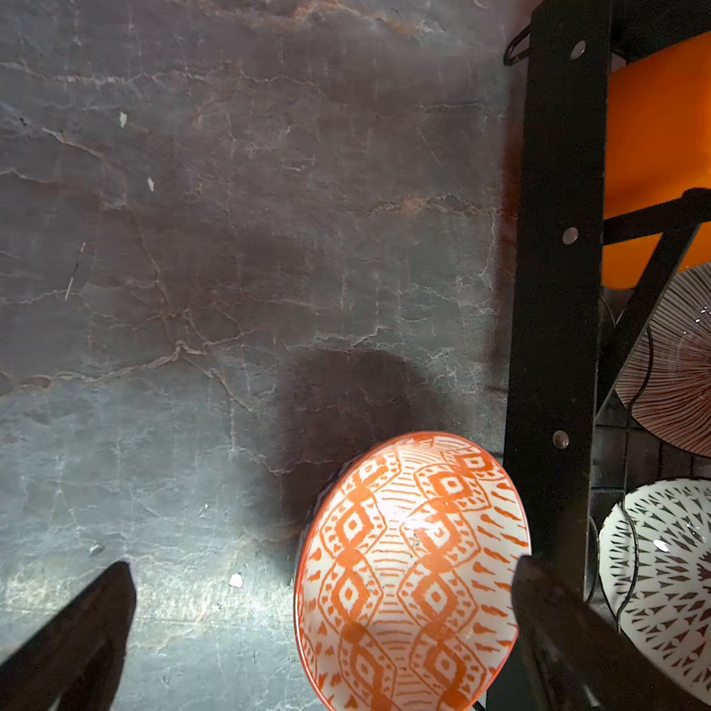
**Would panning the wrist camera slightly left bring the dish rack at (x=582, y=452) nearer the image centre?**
no

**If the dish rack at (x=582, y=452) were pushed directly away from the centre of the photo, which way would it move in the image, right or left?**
right

